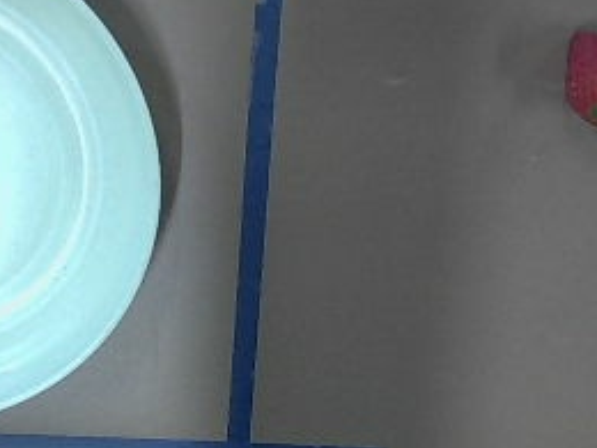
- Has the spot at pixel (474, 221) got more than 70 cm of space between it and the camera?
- Nope.
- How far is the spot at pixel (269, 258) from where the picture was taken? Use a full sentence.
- In this image, the depth of the spot at pixel (269, 258) is roughly 43.4 cm.
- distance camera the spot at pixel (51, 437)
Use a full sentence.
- The picture puts the spot at pixel (51, 437) at a depth of 45.1 cm.
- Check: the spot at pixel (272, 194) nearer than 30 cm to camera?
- Nope.
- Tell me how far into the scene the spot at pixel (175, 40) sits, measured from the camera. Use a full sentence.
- Measured from the camera, the spot at pixel (175, 40) is 40.3 cm away.
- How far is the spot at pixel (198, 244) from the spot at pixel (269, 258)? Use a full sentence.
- In the real scene, the spot at pixel (198, 244) and the spot at pixel (269, 258) are separated by 2.9 cm, point to point.
